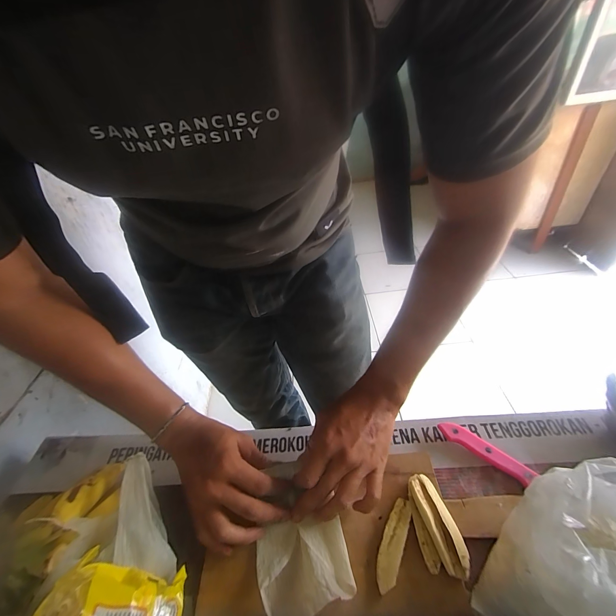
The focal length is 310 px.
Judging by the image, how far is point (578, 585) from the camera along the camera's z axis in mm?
205

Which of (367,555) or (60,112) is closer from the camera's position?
(60,112)

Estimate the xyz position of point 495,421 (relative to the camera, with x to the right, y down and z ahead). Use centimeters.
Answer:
(24.8, 15.0, 40.3)

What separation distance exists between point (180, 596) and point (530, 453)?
0.398 metres

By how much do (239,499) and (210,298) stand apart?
0.250 m

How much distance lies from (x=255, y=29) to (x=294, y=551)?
1.384 feet

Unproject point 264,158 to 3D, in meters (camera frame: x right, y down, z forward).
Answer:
(-0.031, -0.105, 0.215)

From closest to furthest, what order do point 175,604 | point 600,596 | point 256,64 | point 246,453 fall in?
1. point 256,64
2. point 600,596
3. point 175,604
4. point 246,453

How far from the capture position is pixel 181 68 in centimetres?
15.7

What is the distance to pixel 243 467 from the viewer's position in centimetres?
32.7

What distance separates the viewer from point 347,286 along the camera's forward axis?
0.490 metres

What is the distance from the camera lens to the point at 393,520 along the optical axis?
1.057 ft

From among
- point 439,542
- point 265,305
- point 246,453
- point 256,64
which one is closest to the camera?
point 256,64

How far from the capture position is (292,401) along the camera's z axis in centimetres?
80.9

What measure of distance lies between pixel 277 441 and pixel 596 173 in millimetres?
2030

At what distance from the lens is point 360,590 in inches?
11.21

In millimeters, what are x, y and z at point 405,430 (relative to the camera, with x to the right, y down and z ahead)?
(131, 165, 412)

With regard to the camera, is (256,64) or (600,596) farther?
(600,596)

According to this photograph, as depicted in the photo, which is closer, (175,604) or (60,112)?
(60,112)

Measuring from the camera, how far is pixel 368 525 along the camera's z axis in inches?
12.92

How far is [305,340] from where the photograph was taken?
506 mm

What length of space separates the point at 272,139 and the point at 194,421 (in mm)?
320

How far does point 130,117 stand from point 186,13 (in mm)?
63
